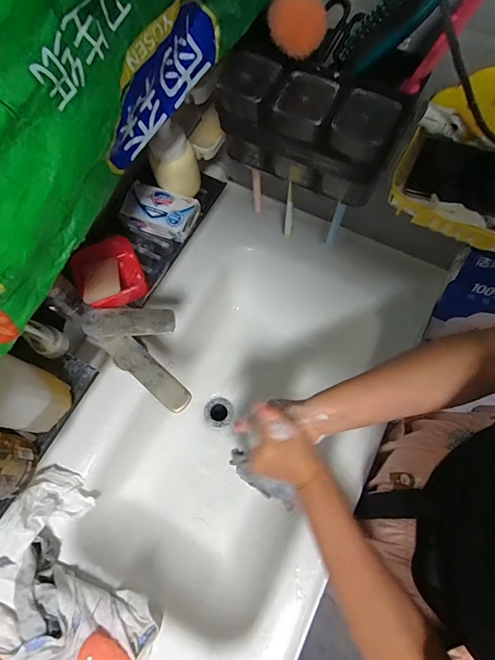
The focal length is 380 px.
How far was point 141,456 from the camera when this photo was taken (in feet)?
2.270

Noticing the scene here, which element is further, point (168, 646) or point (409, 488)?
point (168, 646)

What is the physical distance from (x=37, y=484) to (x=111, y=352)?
0.230m

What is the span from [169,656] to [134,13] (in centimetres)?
69.3

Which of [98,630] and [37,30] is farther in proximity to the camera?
[98,630]

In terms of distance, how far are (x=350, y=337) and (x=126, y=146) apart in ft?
1.758

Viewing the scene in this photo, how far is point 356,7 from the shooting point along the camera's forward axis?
1.418 ft

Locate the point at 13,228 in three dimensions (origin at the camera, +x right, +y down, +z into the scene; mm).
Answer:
(-146, -63, 237)

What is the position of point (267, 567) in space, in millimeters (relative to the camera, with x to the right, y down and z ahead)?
(34, 405, 649)

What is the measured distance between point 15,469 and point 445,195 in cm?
68.6

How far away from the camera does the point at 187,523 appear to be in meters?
0.669

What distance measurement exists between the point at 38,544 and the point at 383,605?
1.487 feet

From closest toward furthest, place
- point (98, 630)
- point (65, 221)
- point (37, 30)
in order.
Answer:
point (37, 30) < point (65, 221) < point (98, 630)

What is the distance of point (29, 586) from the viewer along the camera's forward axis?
0.488m

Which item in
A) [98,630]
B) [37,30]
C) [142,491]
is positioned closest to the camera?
[37,30]

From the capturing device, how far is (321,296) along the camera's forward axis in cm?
73.9

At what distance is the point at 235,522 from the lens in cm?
68.8

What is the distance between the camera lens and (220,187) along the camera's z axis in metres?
0.597

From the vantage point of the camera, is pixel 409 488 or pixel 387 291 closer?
pixel 409 488

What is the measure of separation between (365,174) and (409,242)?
0.936 ft

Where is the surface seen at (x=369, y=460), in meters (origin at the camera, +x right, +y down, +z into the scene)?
(0.185, 0.197, 0.575)

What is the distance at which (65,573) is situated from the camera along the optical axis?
0.521 meters

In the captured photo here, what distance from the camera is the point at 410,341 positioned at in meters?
0.689
